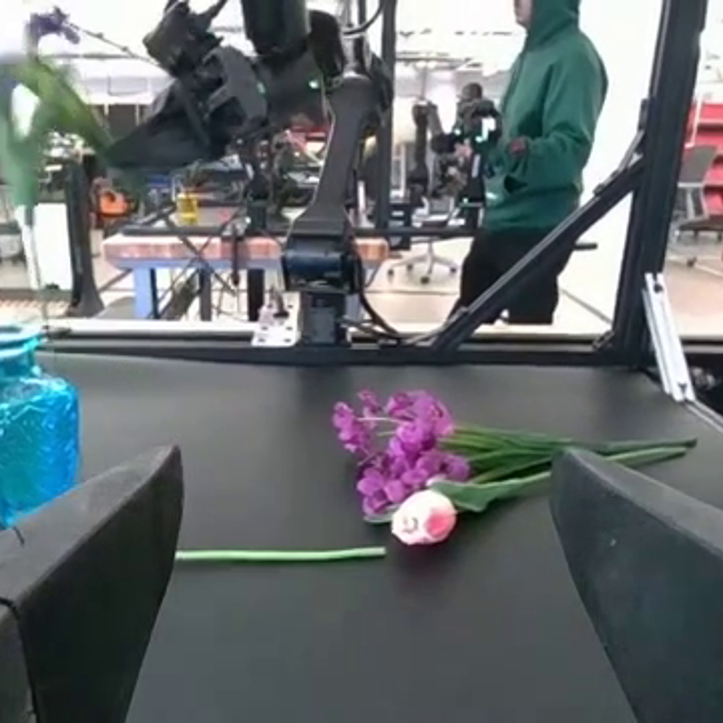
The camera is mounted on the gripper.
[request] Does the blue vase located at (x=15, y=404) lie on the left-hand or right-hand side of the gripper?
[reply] Going by the photo, left.
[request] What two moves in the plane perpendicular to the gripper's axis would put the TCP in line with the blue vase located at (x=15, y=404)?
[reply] Move the gripper 7.8 in left and 4.1 in down.
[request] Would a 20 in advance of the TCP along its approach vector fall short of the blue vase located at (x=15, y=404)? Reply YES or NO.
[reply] NO
